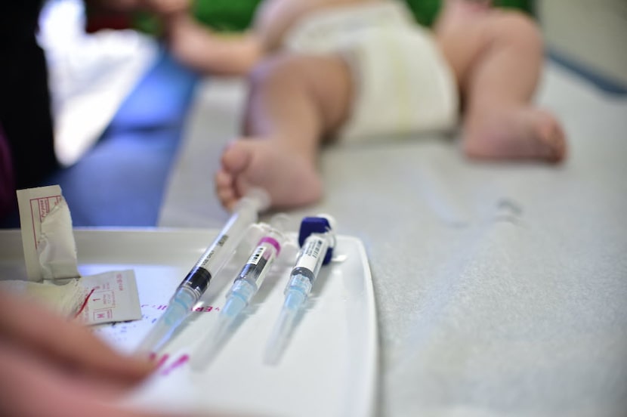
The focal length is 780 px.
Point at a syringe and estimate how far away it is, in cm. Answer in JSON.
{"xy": [205, 269], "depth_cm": 42.1}
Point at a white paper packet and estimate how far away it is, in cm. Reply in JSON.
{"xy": [47, 234], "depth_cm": 41.5}
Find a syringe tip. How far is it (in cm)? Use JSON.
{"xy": [283, 327], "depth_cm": 38.8}
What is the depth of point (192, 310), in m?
0.40
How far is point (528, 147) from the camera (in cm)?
63.0
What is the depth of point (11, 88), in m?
0.55
